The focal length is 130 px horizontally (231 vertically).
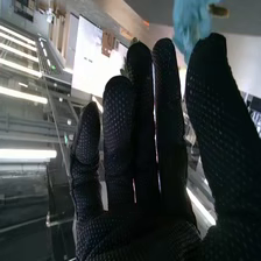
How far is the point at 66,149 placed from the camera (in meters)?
3.476

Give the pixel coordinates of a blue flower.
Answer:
[188, 24]

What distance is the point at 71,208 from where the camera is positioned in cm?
259.3
